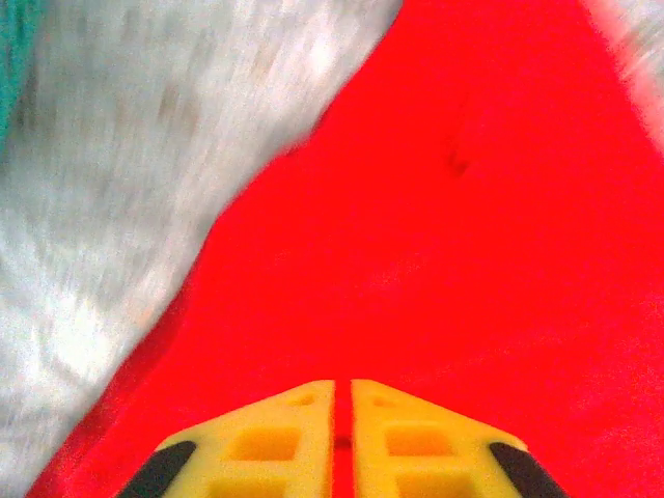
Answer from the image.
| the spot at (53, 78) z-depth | 0.134 meters |
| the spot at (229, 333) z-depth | 0.147 meters |
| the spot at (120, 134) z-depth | 0.139 meters |
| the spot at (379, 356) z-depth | 0.161 meters |
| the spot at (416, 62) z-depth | 0.159 meters |
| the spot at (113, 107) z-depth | 0.138 meters |
